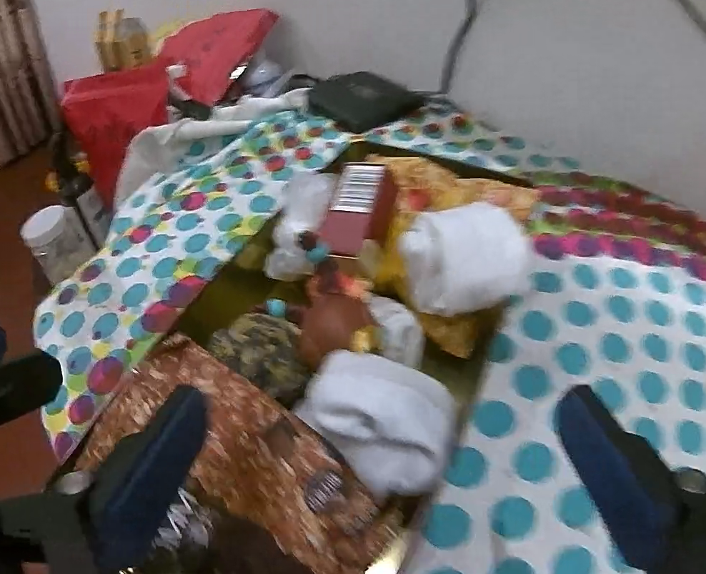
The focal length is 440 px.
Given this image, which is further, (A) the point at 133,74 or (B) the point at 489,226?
(A) the point at 133,74

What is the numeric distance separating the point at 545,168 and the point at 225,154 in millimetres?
335

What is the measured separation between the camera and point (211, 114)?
49.4cm

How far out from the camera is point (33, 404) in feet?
0.372

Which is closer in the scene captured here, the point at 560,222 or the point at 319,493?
the point at 319,493

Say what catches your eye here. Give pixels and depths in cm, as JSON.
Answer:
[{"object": "brown patterned packet", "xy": [242, 459], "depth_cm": 16.4}, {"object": "red barcoded box", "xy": [360, 209], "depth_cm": 23.5}, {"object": "white rolled towel", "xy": [378, 423], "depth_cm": 14.6}]

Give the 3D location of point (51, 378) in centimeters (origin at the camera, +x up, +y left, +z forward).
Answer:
(-3.2, 10.3, 12.2)

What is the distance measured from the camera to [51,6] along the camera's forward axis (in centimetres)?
134.3

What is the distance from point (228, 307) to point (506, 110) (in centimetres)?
36.3

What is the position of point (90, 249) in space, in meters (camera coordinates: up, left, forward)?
(0.046, 0.367, 0.533)

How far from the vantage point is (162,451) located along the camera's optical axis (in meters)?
0.084

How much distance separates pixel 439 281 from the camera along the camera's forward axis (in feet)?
0.692

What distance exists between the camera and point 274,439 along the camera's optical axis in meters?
0.175

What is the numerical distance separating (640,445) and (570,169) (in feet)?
1.279

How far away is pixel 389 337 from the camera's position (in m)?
0.223

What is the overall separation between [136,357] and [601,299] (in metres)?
0.328

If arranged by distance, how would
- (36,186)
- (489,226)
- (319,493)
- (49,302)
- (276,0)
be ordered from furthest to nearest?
1. (36,186)
2. (276,0)
3. (49,302)
4. (489,226)
5. (319,493)

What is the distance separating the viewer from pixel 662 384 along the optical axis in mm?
226
